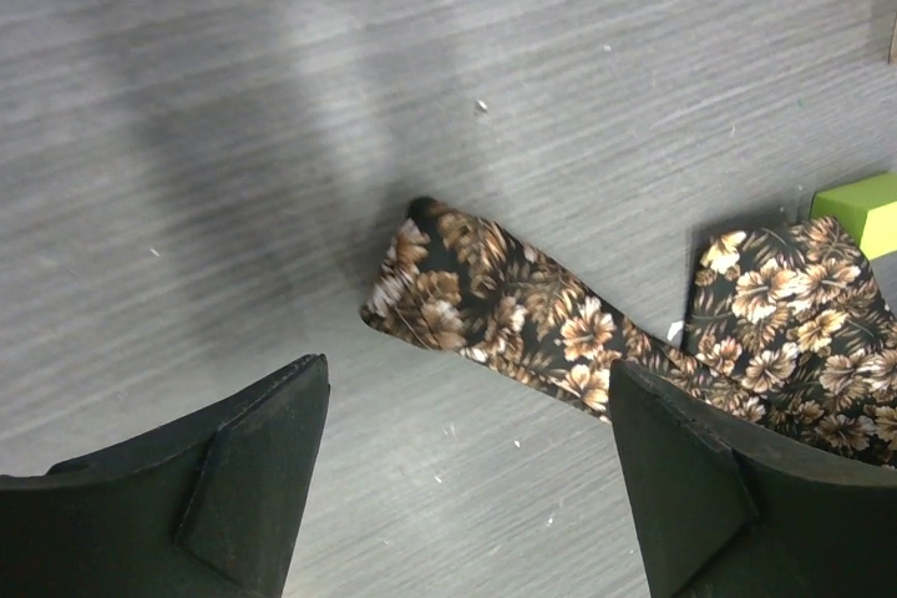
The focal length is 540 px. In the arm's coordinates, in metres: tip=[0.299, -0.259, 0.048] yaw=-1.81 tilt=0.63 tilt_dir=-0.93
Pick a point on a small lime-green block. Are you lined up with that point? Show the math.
Small lime-green block: pixel (885, 206)
Going straight down, the gripper lands at: (461, 361)
Error right in the picture ≈ 0.187 m
Error up in the picture ≈ 0.025 m
Picture right, in the arm's axes = (cos(yaw), sin(yaw)) = (cos(-1.81), sin(-1.81)) = (-0.237, -0.972)
Picture up, in the arm's axes = (-sin(yaw), cos(yaw)) = (0.972, -0.237)
Move = error right × picture right + error up × picture up = 0.187 × (-0.237, -0.972) + 0.025 × (0.972, -0.237) = (-0.020, -0.188) m
New position = tip + move = (0.299, -0.259) + (-0.020, -0.188) = (0.279, -0.447) m
Distance to move = √((-0.020)² + (-0.188)²) = 0.189 m
Lined up (within 0.02 m)? 0.189 ≥ 0.02, so no
